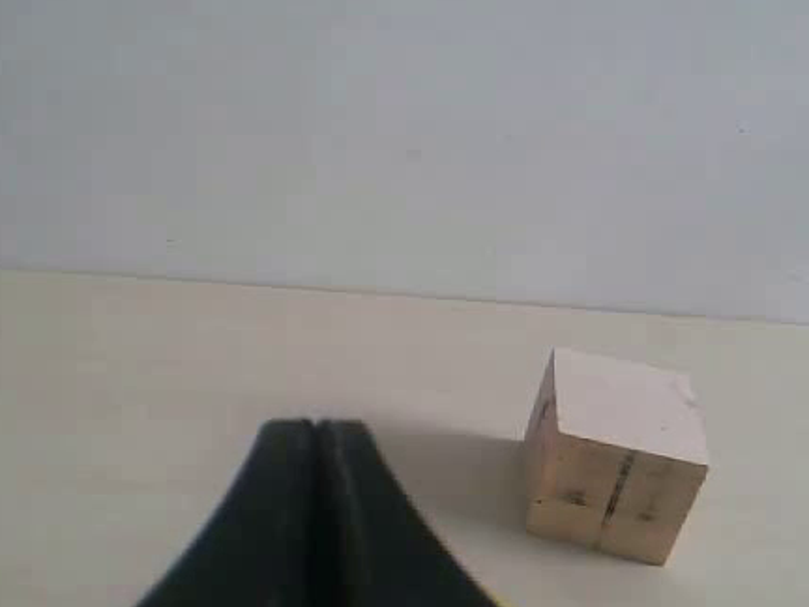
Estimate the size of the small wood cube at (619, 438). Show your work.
Physical span ≈ 10.8 cm
Edges: (593, 546), (639, 363)
Apparent span = √((639 − 593)² + (546 − 363)²) = 189 px
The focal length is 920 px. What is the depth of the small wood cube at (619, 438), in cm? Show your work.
Depth = focal length × physical span / apparent span = 920 × 10.8 / 189 = 52.6 cm
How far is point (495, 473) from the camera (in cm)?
56.9
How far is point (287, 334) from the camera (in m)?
0.662
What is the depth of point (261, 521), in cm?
8.9
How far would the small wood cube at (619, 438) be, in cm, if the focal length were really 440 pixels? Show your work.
Depth = focal length × physical span / apparent span = 440 × 10.8 / 189 = 25.1 cm
